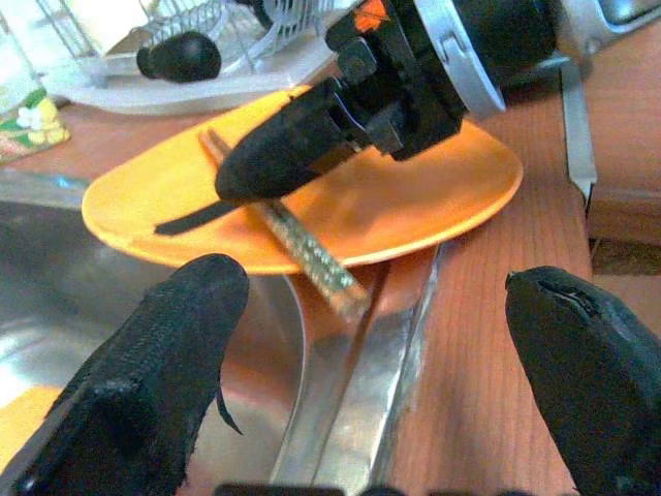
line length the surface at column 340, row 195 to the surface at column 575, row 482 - 0.183 m
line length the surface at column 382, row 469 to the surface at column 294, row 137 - 0.121 m
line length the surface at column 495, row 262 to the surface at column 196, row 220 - 0.154 m
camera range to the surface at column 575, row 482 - 0.074 m
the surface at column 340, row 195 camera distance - 0.238 m
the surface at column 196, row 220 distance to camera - 0.225 m
